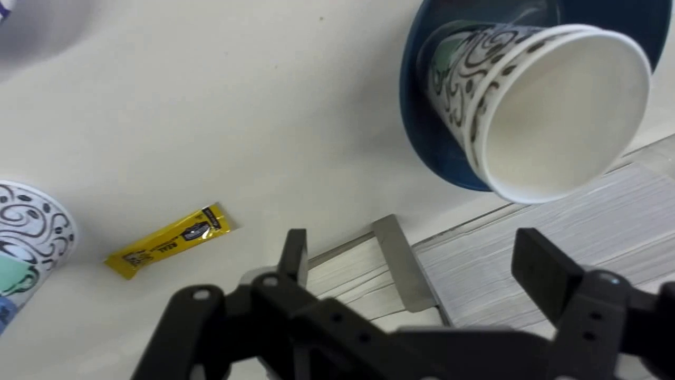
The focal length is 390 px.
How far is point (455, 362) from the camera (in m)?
0.085
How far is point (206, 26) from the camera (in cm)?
25.3
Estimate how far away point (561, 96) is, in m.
0.206
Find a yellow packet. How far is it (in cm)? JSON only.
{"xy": [202, 226], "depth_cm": 33.1}
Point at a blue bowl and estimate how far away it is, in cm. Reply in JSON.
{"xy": [638, 17], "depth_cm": 25.6}
